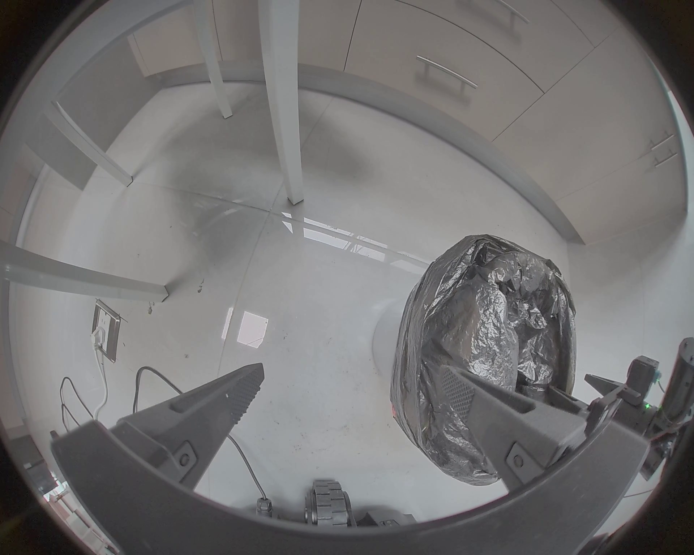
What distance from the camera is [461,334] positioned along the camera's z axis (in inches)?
4.16

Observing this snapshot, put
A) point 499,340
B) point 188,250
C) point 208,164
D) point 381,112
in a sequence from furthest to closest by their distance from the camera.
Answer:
point 381,112 → point 208,164 → point 188,250 → point 499,340

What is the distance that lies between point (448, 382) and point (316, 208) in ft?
1.191

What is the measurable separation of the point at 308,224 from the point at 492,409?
14.46 inches

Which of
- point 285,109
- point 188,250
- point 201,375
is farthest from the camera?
point 188,250

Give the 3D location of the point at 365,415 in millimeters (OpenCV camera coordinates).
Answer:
(35, 274, 316)

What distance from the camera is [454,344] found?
0.106 m

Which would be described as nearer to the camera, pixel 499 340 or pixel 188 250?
pixel 499 340

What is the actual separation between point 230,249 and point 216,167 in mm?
218

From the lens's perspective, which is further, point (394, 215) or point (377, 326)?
point (394, 215)

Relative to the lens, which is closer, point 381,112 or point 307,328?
point 307,328

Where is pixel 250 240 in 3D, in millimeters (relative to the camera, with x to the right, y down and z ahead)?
(-186, -71, 329)

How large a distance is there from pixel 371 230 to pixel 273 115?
0.271 meters

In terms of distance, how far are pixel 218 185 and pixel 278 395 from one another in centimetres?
44.5

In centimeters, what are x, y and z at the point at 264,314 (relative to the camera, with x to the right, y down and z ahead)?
(-14.9, 6.6, 31.4)

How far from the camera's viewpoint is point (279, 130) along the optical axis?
0.605ft

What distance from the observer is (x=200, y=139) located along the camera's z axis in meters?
0.336

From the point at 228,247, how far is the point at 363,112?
0.533 metres

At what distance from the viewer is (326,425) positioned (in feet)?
0.983

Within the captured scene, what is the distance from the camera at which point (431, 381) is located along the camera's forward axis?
0.353 feet

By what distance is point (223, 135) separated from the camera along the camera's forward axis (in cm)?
35.0

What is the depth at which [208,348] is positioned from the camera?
0.281m

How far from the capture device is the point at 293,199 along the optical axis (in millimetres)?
334
